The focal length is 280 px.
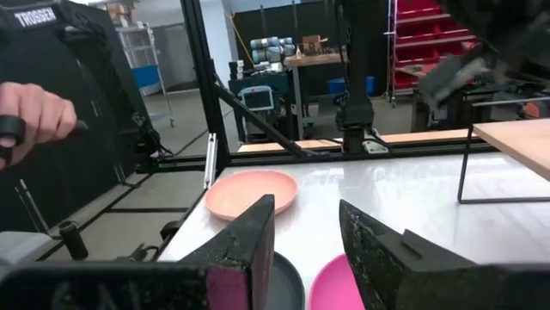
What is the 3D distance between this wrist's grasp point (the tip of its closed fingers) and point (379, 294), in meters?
0.04

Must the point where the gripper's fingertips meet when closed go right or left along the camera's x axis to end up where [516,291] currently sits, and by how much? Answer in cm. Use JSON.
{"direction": "right", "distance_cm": 2.0}

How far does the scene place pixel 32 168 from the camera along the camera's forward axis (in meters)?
2.03

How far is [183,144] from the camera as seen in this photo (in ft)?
11.58

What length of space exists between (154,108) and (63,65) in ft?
8.06

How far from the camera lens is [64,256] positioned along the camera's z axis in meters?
1.82

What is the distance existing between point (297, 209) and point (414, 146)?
385 millimetres

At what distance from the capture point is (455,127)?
2.64 metres

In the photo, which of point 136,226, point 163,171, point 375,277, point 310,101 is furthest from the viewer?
point 310,101

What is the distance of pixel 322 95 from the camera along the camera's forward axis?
3791 mm

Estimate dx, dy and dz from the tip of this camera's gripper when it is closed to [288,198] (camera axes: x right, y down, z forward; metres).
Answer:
(0.014, 0.064, 0.445)

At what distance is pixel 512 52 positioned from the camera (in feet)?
0.73

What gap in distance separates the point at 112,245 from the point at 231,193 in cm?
171.6

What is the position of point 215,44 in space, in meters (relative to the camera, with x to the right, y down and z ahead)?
(-0.948, -1.750, 4.331)

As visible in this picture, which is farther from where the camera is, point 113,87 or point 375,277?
point 113,87

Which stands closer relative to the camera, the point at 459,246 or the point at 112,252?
the point at 459,246

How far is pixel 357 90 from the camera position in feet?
2.10

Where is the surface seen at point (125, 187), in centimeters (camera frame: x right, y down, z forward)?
(-149.9, 30.2, 276.9)

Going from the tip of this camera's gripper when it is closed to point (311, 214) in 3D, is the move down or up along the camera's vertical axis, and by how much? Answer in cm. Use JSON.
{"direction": "down", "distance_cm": 8.9}

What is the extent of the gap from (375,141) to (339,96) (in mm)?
2867

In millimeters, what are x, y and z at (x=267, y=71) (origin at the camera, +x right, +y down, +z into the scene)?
(-81, -816, 2655)

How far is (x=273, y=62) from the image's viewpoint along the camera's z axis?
8.844 feet

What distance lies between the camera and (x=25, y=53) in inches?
80.27

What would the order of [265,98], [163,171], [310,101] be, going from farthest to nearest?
[310,101] → [265,98] → [163,171]

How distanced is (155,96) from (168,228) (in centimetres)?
480.6

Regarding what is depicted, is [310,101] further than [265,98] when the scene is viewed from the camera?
Yes

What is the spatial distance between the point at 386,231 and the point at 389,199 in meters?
0.50
